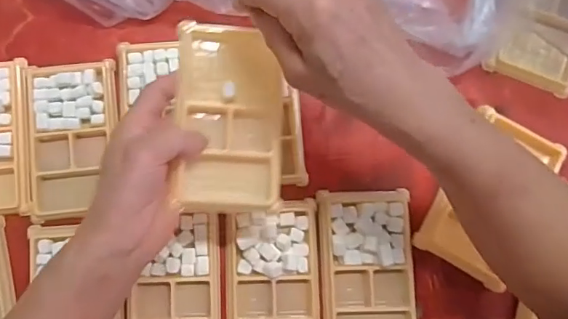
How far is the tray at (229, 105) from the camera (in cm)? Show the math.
Edges: (230, 25), (222, 213)
True size ≈ 13.9 cm
Size in the image = √((230 - 222)² + (213 - 25)²) = 188 px
Focal length ≈ 480 px
Depth = focal length × true size / size in the image = 480 × 13.9 / 188 = 35.5 cm
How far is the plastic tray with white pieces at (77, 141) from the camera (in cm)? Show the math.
Edges: (71, 64), (74, 219)
True size ≈ 13.7 cm
Size in the image = √((74 - 71)² + (219 - 64)²) = 155 px
Depth = focal length × true size / size in the image = 480 × 13.7 / 155 = 42.4 cm
